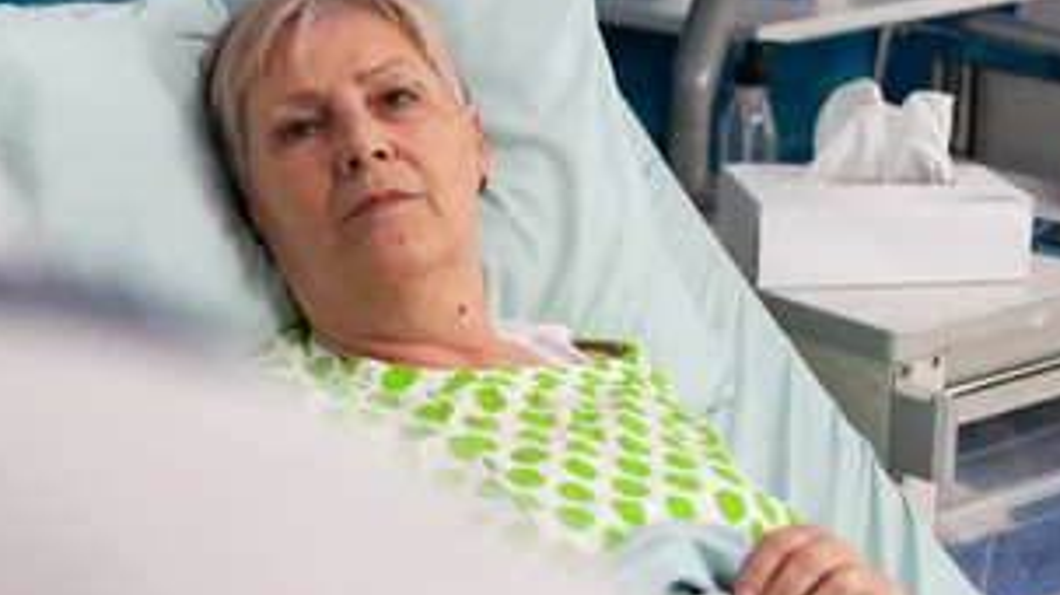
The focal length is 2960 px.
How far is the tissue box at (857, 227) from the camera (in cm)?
306.6
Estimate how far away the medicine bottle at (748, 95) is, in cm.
331.1
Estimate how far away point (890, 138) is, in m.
3.141
